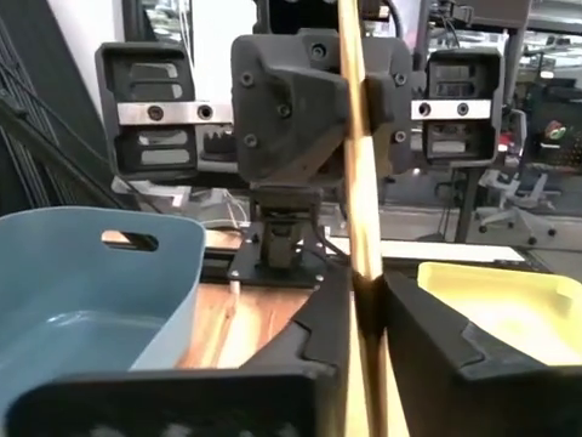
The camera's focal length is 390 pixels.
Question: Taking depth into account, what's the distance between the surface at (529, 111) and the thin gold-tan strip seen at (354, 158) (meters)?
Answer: 2.237 meters

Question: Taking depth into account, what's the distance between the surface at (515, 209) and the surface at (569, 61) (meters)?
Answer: 1.347 meters

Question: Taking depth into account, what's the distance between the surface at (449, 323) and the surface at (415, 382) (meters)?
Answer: 0.015 meters

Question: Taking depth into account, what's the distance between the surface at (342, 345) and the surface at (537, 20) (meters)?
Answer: 3.912 meters

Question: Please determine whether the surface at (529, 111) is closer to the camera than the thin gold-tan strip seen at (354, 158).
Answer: No

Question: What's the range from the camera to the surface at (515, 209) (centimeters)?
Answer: 312.6 centimeters

